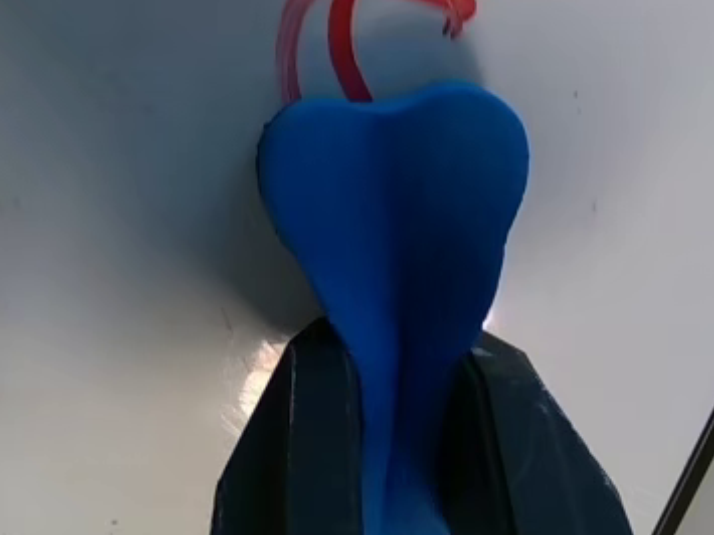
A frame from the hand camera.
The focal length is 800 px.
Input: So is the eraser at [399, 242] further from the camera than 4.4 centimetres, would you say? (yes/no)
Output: Yes.
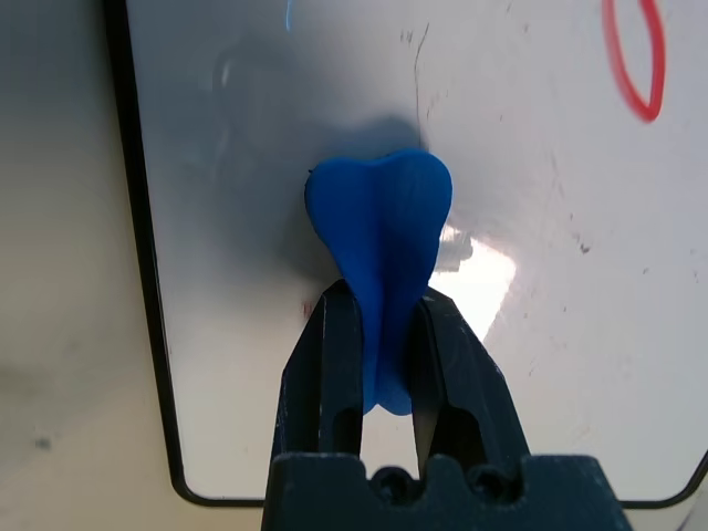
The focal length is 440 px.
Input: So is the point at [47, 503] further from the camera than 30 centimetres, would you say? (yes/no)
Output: No.
